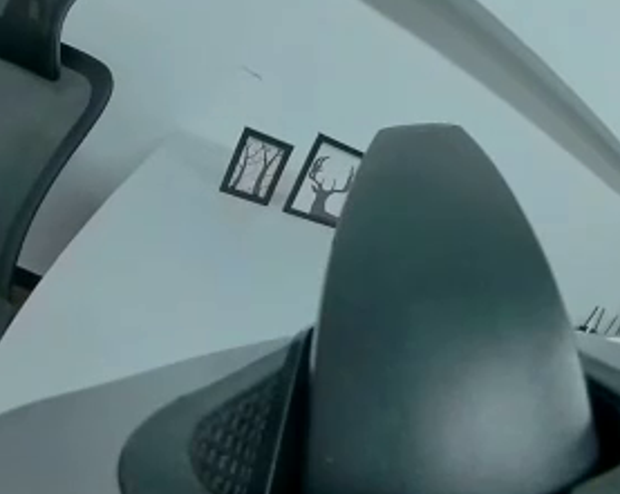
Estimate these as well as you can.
further back: the point at x=193, y=267 or the point at x=435, y=106:
point at x=435, y=106
extra camera distance the point at x=607, y=213 compared to the point at x=549, y=177 (mm):
188
the point at x=229, y=401 camera range (mm):
83
